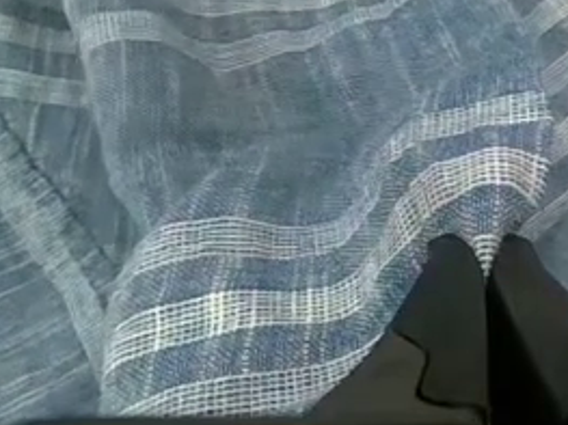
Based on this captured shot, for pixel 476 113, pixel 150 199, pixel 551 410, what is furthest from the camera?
pixel 150 199

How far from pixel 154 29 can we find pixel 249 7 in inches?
1.18

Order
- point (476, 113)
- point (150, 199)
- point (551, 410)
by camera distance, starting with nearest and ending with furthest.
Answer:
point (551, 410), point (476, 113), point (150, 199)

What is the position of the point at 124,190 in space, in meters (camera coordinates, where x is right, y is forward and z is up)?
(-0.037, 0.176, 0.005)

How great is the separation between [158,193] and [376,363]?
0.108 m

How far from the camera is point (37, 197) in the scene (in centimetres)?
20.7

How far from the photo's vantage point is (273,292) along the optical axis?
13.6cm

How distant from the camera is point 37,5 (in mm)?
222

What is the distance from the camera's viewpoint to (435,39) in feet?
0.588

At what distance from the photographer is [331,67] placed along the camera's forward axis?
18.7 cm

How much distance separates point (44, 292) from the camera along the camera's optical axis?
7.81 inches

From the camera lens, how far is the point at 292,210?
0.497 ft

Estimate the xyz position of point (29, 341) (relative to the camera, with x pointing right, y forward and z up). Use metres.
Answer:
(-0.063, 0.195, -0.032)

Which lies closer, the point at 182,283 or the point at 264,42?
the point at 182,283

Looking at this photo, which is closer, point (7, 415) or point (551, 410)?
point (551, 410)

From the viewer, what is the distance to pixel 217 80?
0.608ft

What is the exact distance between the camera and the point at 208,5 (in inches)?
7.63

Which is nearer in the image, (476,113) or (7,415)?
(476,113)

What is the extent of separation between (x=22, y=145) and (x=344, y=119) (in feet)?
0.308

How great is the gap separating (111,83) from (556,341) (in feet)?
0.434

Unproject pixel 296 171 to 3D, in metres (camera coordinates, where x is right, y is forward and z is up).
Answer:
(0.004, 0.168, 0.010)
